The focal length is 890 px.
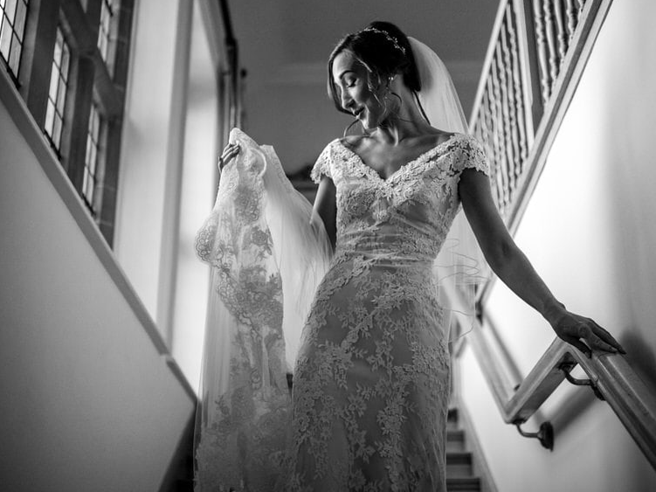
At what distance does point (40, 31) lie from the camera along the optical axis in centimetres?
366

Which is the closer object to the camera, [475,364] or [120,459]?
[120,459]

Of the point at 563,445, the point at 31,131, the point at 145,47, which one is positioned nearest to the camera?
the point at 31,131

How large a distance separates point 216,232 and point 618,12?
1311mm

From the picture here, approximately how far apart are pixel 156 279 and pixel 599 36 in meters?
3.27

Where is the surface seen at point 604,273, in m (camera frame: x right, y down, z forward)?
(0.81, 0.08, 2.62)

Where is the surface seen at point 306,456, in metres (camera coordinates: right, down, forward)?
(-0.05, 0.51, 2.20)

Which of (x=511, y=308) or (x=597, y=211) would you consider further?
(x=511, y=308)

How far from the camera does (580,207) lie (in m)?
2.87

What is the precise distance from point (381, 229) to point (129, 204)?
321 cm

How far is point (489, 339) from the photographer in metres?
4.41

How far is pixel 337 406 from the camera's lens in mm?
2238

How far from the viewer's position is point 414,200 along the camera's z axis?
8.22 feet

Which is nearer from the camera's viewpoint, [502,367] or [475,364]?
[502,367]

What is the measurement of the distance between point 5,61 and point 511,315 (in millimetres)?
2400

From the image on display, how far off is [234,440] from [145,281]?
2.95 m

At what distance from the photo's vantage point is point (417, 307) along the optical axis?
7.71 feet

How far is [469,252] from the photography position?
3007 millimetres

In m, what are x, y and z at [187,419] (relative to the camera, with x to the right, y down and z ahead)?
(-0.76, 0.94, 4.87)

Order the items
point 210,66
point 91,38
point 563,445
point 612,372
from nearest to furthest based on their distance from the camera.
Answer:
point 612,372 < point 563,445 < point 91,38 < point 210,66

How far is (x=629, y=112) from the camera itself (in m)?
2.35

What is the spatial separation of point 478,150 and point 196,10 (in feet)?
15.1

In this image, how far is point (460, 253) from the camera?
300 centimetres
